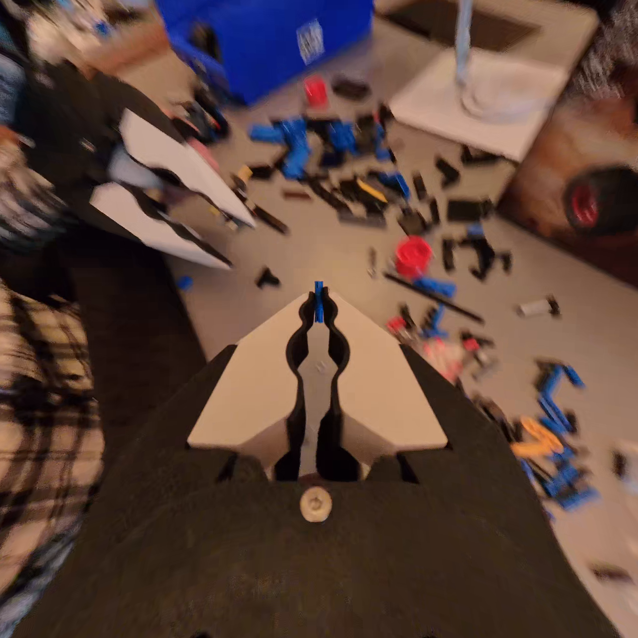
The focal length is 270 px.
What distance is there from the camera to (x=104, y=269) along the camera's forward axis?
0.985ft

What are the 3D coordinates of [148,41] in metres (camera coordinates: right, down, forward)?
(-0.346, -0.561, 0.541)

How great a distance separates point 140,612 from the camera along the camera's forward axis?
0.124 ft

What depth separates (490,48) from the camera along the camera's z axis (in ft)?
1.25

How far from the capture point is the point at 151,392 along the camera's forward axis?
9.05 inches

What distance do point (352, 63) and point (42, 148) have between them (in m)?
0.45

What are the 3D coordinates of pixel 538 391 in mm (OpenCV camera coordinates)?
(164, 54, 200)

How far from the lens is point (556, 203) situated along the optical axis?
0.22 meters

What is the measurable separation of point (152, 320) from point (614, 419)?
1.253 ft

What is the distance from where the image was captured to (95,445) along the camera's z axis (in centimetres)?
26.6

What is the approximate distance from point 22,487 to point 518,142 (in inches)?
22.41

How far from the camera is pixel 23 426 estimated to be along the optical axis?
21.8 centimetres

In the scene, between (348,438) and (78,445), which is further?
(78,445)

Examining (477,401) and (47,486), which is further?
(47,486)

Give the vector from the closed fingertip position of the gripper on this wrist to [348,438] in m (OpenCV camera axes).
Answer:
(0.007, 0.047, -0.080)

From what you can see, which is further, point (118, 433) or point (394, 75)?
point (394, 75)

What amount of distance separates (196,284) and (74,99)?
0.16m

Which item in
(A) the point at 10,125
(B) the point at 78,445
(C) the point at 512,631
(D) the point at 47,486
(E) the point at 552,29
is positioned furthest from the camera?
(E) the point at 552,29

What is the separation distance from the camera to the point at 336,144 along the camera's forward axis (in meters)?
0.33

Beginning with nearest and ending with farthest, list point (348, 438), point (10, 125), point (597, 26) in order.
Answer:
point (348, 438)
point (597, 26)
point (10, 125)

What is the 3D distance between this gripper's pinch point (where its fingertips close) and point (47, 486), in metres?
0.29

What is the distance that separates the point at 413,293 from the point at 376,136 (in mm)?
208

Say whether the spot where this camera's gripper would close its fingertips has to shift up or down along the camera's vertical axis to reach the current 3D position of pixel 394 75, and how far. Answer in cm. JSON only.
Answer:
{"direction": "up", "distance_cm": 34.3}

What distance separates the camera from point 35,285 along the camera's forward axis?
0.47 m

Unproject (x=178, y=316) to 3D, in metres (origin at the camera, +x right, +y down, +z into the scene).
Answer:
(-0.140, -0.002, 0.268)

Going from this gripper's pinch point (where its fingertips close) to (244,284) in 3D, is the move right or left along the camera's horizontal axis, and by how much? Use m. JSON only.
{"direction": "left", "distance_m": 0.081}

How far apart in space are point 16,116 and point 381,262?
0.29 metres
